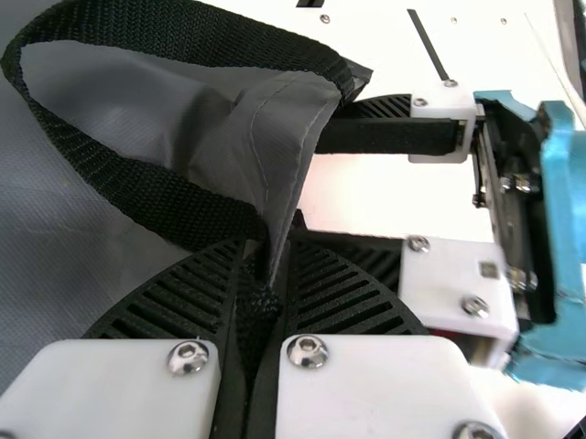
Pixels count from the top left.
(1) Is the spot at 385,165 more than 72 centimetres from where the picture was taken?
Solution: nope
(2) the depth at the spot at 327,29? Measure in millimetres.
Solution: 441 millimetres
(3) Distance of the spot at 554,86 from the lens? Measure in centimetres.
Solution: 62.8 centimetres
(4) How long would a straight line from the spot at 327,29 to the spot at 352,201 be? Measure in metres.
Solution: 0.224 metres
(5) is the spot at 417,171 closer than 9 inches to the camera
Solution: nope
